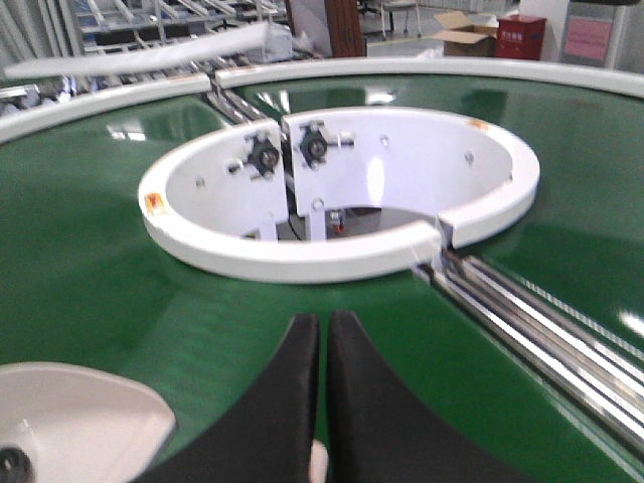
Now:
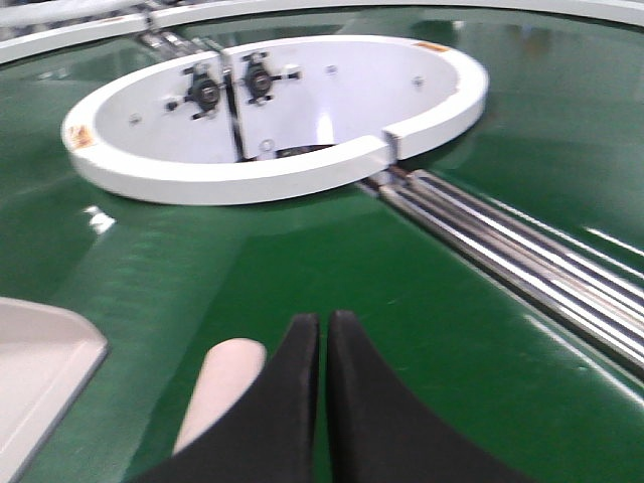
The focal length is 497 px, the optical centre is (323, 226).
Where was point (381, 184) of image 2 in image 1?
[434, 269]
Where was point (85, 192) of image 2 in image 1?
[155, 257]
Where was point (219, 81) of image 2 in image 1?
[277, 147]
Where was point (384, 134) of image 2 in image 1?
[437, 221]
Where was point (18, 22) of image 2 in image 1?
[93, 73]
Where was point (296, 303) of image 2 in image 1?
hidden
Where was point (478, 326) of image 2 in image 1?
[530, 437]
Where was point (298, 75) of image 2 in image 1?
[351, 143]
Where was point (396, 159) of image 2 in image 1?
[449, 243]
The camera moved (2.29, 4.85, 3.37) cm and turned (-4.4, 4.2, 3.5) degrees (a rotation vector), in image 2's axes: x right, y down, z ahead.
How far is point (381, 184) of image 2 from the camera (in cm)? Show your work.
Same point in image 1: (434, 269)
Lens distortion: small
With the camera's turn undone = (434, 269) rotated by (4.4, -4.2, -3.5) degrees = (397, 225)
Disparity in y = 225 - 184 = 41 px
Pixels from centre = 225 - 226 = -1 px
Depth = (focal length × move down - pixels from centre × move ahead) / disparity = (497 × 4.85 - (-1) × 3.37) / 41 = (2410.45 - (-3.37)) / 41 = 2413.82 / 41 = 58.9 cm
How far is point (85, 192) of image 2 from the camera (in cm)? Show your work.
Same point in image 1: (155, 257)
Lens distortion: small
With the camera's turn undone = (155, 257) rotated by (4.4, -4.2, -3.5) degrees = (115, 231)
Disparity in y = 231 - 192 = 39 px
Pixels from centre = 231 - 226 = 5 px
Depth = (focal length × move down - pixels from centre × move ahead) / disparity = (497 × 4.85 - 5 × 3.37) / 39 = (2410.45 - 16.85) / 39 = 2393.6 / 39 = 61.4 cm
